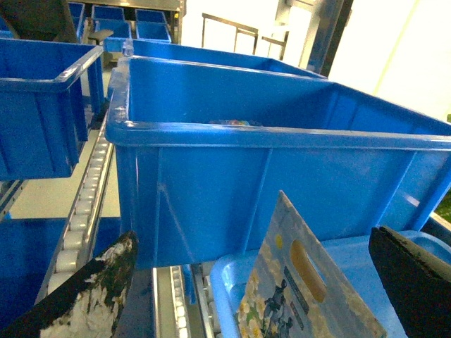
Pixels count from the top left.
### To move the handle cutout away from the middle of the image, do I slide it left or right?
Right.

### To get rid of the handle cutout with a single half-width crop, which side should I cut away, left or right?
Right.

